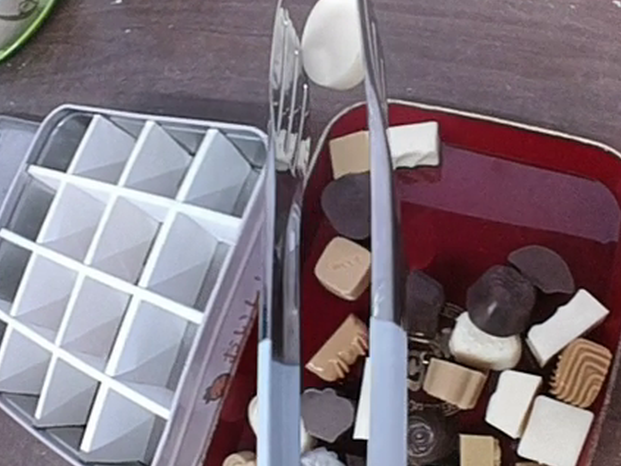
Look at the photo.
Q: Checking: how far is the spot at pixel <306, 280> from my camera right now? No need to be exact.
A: 25 cm
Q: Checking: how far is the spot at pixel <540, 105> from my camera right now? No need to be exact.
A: 25 cm
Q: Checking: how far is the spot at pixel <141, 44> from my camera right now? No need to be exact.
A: 37 cm
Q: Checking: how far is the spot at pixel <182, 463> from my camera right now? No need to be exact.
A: 21 cm
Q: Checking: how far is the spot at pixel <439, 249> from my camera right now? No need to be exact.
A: 24 cm
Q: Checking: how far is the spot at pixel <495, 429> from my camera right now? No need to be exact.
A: 20 cm
